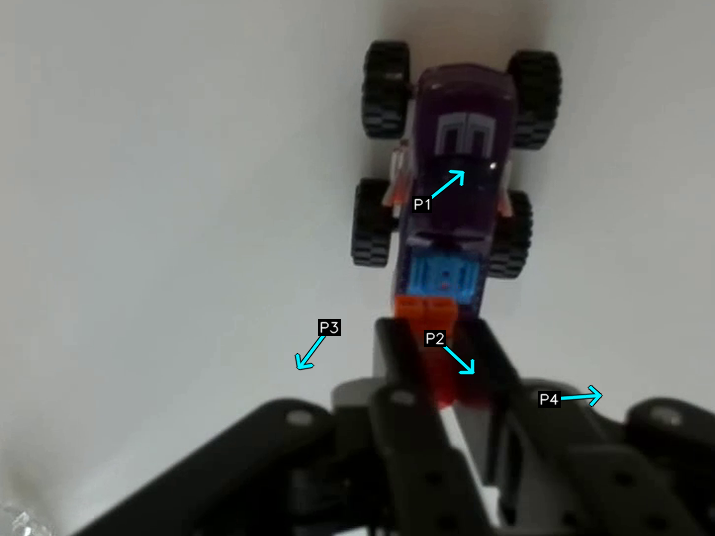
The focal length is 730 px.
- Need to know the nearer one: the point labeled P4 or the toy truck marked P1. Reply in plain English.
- The toy truck marked P1 is closest.
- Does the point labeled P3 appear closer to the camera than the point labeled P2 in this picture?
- no
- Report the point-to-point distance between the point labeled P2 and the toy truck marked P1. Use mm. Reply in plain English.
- They're about 61 millimeters apart.
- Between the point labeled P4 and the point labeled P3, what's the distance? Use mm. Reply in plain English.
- My estimate is 108 millimeters.
